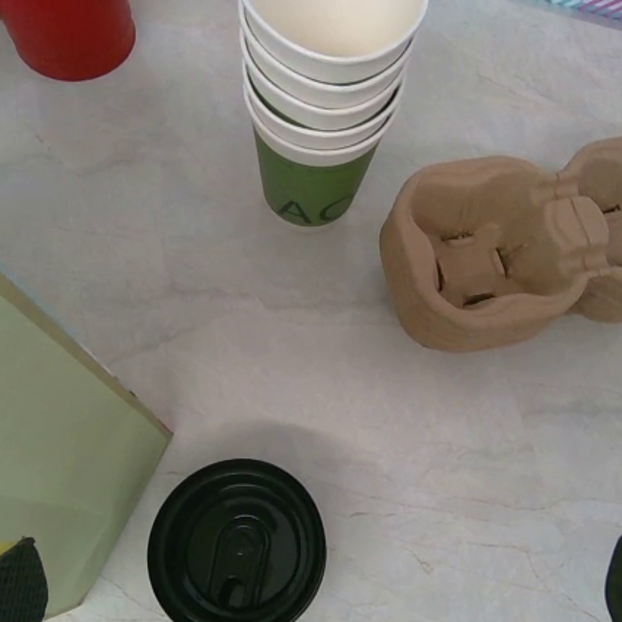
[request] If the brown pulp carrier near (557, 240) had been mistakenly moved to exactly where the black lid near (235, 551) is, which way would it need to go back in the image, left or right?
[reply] right
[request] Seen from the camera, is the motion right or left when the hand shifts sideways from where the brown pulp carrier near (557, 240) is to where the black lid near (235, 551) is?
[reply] left
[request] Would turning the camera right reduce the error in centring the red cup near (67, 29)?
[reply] no
